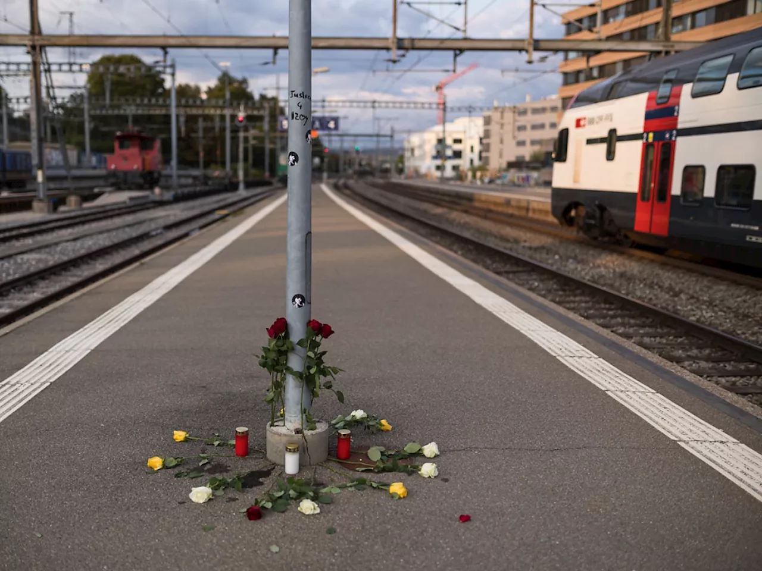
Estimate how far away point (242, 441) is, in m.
3.982
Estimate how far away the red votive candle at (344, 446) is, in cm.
395.7
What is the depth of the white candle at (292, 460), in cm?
369.5
